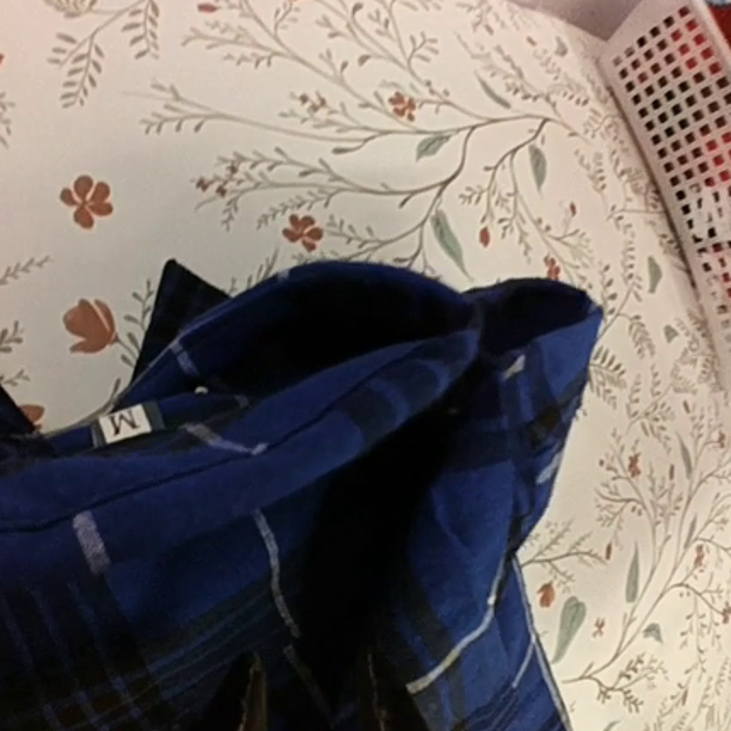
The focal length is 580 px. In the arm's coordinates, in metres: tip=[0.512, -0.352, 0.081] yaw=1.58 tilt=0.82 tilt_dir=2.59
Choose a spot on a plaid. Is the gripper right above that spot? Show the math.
Plaid: at (16, 610)
Spot straight below the gripper: (206, 620)
Error right in the image ≈ -0.049 m
Error up in the image ≈ 0.002 m
Image right, in the arm's axes = (cos(yaw), sin(yaw)) = (cos(1.58), sin(1.58)) = (-0.009, 1.000)
Image up, in the arm's axes = (-sin(yaw), cos(yaw)) = (-1.000, -0.009)
Move = error right · image right + error up · image up = -0.049 · (-0.009, 1.000) + 0.002 · (-1.000, -0.009) = (-0.002, -0.049) m
New position = tip + move = (0.512, -0.352) + (-0.002, -0.049) = (0.510, -0.401) m
Distance to move = √((-0.002)² + (-0.049)²) = 0.049 m
Lined up (within 0.02 m)? 0.049 ≥ 0.02, so no
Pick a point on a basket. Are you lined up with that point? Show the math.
Basket: at (701, 128)
Spot straight below the gripper: (206, 620)
Error right in the image ≈ 0.286 m
Error up in the image ≈ 0.249 m
Image right, in the arm's axes = (cos(yaw), sin(yaw)) = (cos(1.58), sin(1.58)) = (-0.009, 1.000)
Image up, in the arm's axes = (-sin(yaw), cos(yaw)) = (-1.000, -0.009)
Move = error right · image right + error up · image up = 0.286 · (-0.009, 1.000) + 0.249 · (-1.000, -0.009) = (-0.252, 0.284) m
New position = tip + move = (0.512, -0.352) + (-0.252, 0.284) = (0.260, -0.068) m
Distance to move = √((-0.252)² + 0.284²) = 0.380 m
Lined up (within 0.02 m)? 0.380 ≥ 0.02, so no
